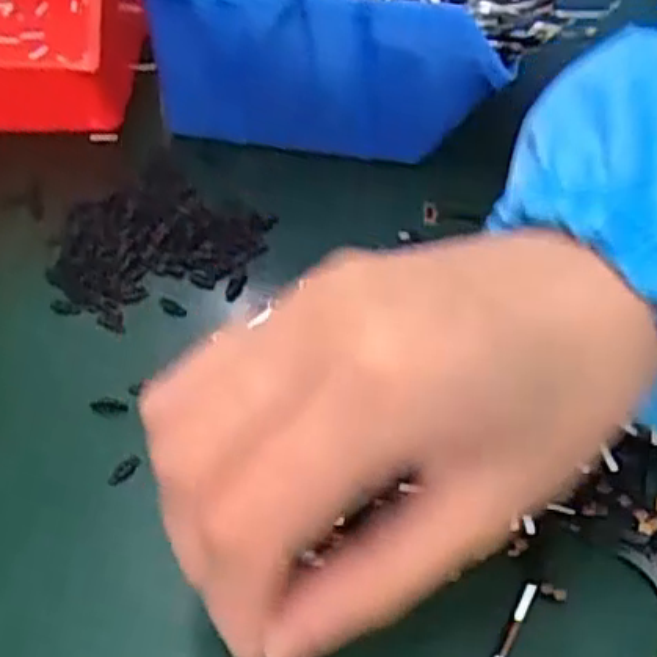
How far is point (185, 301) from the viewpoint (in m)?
0.306

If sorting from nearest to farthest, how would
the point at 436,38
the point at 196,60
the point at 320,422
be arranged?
the point at 320,422
the point at 436,38
the point at 196,60

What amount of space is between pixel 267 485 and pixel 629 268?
91mm

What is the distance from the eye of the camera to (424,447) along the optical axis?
175mm

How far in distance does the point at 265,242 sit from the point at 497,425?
0.528 feet

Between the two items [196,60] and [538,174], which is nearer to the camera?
[538,174]

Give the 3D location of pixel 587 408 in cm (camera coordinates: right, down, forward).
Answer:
(5.3, 1.6, 19.1)

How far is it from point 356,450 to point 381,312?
0.026 metres

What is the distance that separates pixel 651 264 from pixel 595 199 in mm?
21

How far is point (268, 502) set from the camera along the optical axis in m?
0.175

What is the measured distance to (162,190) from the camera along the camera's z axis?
34.1 cm

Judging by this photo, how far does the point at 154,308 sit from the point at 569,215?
0.470 ft

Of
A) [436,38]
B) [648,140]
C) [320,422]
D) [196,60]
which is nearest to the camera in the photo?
[320,422]

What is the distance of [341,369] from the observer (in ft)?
0.556

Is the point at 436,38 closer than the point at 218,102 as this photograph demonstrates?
Yes

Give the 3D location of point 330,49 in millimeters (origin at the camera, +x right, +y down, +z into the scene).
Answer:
(1, -91, 323)

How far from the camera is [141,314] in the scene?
304 mm

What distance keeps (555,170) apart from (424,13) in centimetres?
10.3

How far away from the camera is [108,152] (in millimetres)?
368

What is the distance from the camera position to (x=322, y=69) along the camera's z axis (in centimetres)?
33.1

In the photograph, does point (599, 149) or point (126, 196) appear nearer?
point (599, 149)

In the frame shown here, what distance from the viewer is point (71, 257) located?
1.041 ft

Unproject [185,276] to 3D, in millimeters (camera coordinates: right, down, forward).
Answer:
(-46, -16, 313)
